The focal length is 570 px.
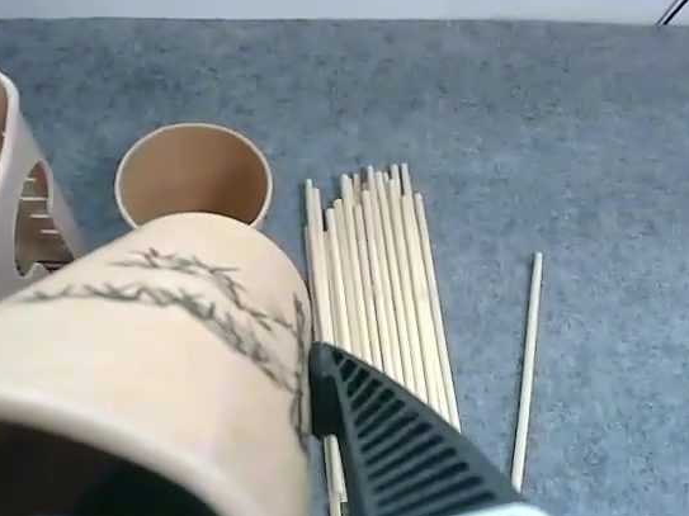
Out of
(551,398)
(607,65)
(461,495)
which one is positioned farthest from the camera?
(607,65)

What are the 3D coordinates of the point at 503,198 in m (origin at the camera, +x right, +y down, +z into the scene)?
(0.111, -0.042, 0.397)

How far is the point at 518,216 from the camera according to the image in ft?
1.285

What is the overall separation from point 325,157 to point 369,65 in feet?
0.311

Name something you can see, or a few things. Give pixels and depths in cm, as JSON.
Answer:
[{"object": "wooden chopsticks", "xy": [376, 270], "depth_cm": 35.8}]

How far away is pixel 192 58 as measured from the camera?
42.2 cm

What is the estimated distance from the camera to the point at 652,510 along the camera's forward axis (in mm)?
316

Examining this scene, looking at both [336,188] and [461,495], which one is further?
[336,188]

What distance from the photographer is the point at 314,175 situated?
0.389m

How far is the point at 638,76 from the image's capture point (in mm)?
465

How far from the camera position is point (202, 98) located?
40.7 cm

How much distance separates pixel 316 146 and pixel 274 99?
5.1cm

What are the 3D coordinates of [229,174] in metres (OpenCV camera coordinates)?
(-0.063, -0.046, 0.313)

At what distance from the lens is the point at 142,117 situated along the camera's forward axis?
0.396 metres

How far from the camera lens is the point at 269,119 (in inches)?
15.96

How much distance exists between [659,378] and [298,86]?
311 millimetres

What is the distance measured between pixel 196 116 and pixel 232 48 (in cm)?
6.9
